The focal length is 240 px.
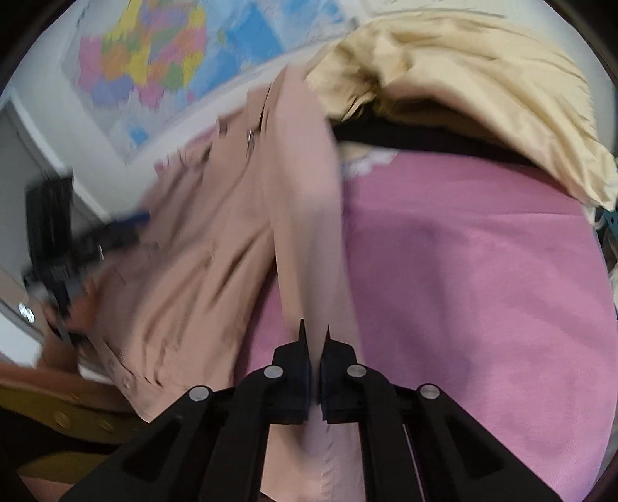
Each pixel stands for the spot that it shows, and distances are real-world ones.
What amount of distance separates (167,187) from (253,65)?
1.010 ft

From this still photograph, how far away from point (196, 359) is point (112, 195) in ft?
4.30

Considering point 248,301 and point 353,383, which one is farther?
point 248,301

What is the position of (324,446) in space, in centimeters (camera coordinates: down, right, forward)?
(10.3, 0.8, 10.4)

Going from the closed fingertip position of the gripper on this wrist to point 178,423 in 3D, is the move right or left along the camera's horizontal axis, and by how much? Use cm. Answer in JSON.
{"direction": "left", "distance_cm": 4.2}

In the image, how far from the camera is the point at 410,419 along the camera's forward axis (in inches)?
2.51

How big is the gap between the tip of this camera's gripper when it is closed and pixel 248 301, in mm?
76

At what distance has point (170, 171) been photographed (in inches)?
16.79

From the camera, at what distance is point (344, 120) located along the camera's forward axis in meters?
0.26

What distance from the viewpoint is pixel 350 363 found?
85 millimetres

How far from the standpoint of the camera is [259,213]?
23.6 centimetres

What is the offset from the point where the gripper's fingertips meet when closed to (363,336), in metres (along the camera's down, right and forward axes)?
(0.012, 0.034, 0.021)

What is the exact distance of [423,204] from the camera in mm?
186

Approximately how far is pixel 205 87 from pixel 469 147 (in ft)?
1.79

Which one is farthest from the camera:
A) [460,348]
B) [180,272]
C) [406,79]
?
[180,272]

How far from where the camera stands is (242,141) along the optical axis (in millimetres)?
339

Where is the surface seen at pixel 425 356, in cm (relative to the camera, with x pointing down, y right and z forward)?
(5.7, 7.1, 12.7)

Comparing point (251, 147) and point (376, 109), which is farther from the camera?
point (251, 147)

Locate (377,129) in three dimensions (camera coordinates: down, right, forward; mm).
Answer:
(-165, 81, 246)

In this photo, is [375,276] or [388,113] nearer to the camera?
[375,276]

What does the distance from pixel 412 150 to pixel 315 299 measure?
0.21 metres

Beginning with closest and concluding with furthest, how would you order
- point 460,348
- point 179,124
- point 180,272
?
1. point 460,348
2. point 180,272
3. point 179,124

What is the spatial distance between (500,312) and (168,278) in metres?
0.31

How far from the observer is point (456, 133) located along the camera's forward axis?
192 mm

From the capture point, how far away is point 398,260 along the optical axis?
170 millimetres

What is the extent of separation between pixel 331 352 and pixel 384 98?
0.869 ft

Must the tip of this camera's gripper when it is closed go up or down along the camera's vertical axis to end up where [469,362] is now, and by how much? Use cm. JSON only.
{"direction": "down", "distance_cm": 2.3}
